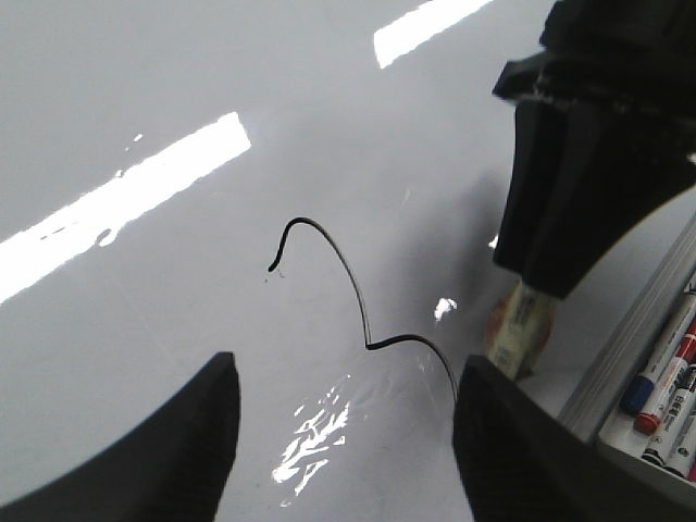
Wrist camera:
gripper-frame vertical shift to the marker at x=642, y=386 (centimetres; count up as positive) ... -21
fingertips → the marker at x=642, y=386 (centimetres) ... 43
